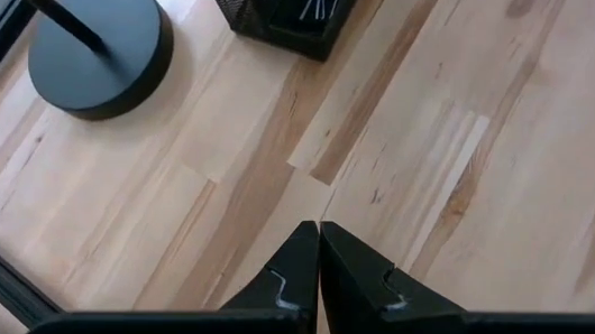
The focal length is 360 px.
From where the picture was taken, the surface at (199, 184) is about 33.3cm away.
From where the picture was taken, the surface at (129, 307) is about 31.5cm away.
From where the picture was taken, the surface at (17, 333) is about 32.5cm away.
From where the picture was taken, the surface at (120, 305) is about 31.7cm away.
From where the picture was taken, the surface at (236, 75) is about 35.5cm away.
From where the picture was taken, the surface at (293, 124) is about 33.1cm away.
